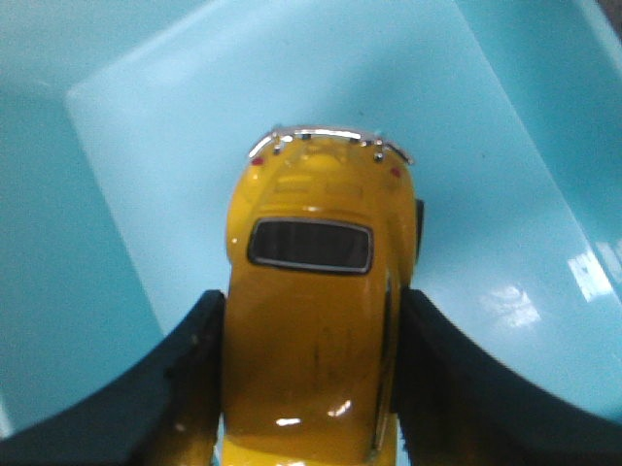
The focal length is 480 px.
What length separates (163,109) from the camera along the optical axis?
0.280 meters

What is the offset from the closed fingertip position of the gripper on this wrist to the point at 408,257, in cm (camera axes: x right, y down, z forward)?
(2.6, -2.2, 0.8)

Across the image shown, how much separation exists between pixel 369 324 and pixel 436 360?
0.018m

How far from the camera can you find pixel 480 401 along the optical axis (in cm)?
6.7

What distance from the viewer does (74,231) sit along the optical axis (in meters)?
0.242

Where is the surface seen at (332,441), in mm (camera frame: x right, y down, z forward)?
(4, 44, 93)

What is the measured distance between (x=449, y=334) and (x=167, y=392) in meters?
0.051

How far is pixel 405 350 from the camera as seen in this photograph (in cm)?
9.8

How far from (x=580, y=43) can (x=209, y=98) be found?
186mm

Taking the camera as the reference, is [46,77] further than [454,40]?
Yes

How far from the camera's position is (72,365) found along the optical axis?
20.9 cm

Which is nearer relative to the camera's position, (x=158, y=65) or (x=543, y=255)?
(x=543, y=255)

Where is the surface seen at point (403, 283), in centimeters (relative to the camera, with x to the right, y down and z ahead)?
(2.3, 1.7, 11.9)

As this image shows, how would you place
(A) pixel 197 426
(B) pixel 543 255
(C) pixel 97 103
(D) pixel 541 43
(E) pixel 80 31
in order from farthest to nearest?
(C) pixel 97 103 > (E) pixel 80 31 > (B) pixel 543 255 > (D) pixel 541 43 > (A) pixel 197 426

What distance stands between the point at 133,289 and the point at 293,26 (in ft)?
0.547

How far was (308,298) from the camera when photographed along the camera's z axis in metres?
0.096

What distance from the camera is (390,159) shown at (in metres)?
0.131

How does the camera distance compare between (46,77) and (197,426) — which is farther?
(46,77)

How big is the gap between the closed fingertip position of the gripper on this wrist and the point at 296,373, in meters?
0.023

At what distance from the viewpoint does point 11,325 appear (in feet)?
0.631

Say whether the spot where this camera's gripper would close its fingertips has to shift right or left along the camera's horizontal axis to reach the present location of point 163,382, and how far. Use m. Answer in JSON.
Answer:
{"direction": "left", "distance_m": 0.022}

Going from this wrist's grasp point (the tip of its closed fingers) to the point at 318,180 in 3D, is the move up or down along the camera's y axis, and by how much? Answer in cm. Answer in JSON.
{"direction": "up", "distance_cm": 4.1}

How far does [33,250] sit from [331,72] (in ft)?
0.549

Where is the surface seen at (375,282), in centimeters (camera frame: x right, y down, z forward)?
(1.3, 1.4, 9.9)

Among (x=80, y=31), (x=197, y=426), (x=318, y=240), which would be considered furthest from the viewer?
(x=80, y=31)

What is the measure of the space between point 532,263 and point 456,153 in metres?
0.063

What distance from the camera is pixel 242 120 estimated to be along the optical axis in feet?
0.875
